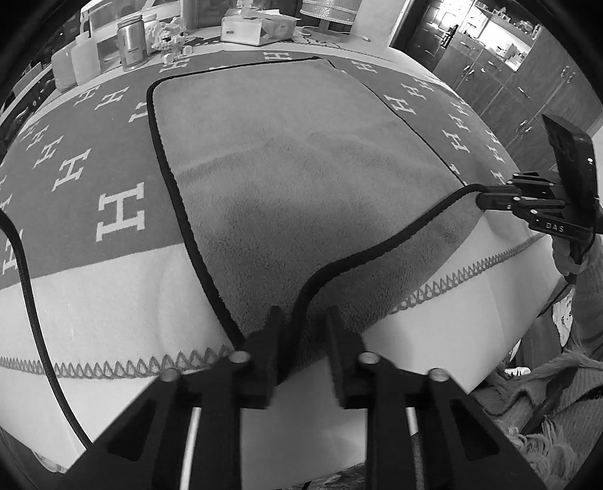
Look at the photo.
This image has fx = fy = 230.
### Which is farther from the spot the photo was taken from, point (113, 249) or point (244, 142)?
Point (244, 142).

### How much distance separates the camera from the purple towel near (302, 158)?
17.7 cm.

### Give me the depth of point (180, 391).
6.1 cm.

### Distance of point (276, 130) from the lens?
18.5 cm.

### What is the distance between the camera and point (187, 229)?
13.7 cm.

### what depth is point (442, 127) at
28.6 cm.

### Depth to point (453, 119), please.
32.2 cm.

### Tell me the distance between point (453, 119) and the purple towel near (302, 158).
38.3 cm.

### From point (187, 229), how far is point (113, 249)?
6.1 cm.

